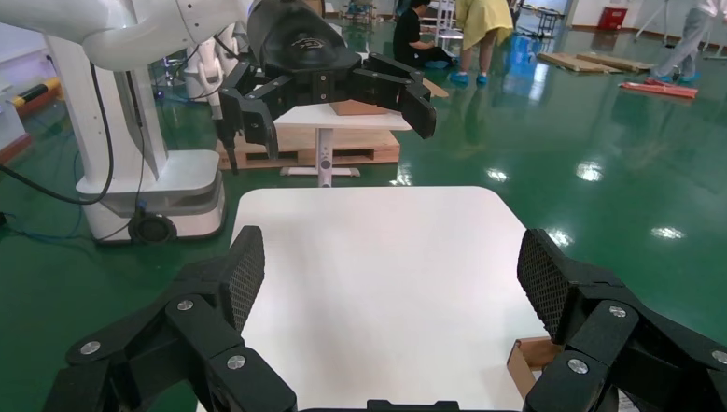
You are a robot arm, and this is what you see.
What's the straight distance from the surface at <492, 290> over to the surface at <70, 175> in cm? 259
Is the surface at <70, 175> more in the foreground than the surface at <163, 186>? No
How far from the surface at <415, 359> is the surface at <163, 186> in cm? 162
